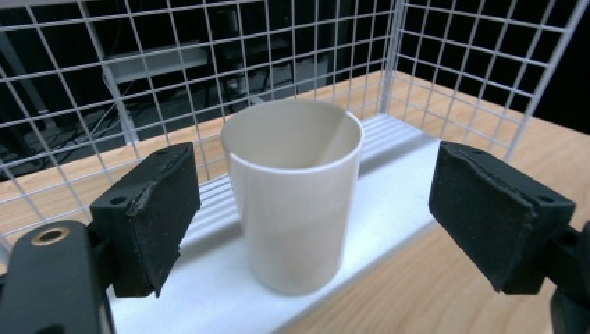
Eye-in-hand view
How far from the camera would you say the plain white cup is? Write "skip" for anything that's not in the picture.
Depth: 14 centimetres.
What distance is pixel (x=402, y=312) from the camera at?
The depth is 19 centimetres.
I'd like the distance from the camera to pixel (x=84, y=238).
About 6 centimetres.
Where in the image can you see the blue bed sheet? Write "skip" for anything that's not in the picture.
skip
